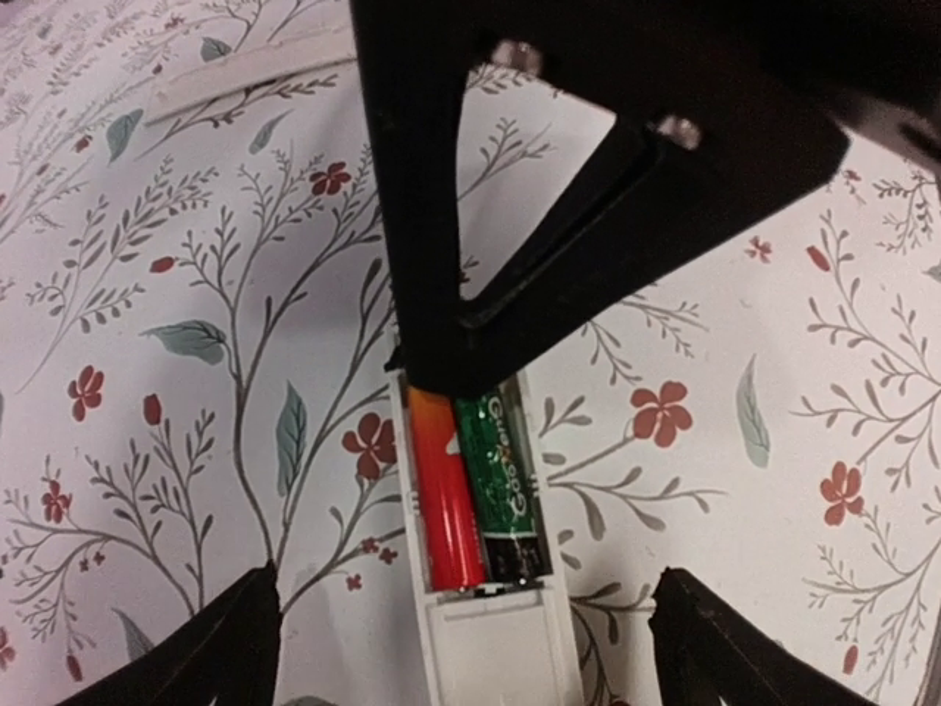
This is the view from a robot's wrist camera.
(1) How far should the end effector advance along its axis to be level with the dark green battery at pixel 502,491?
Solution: 1.0 cm
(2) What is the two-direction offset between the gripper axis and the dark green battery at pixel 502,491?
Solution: 0.6 cm right, 2.2 cm up
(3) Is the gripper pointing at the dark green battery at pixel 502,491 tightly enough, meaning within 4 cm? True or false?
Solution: true
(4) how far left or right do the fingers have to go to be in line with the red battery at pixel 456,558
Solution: 0.2 cm left
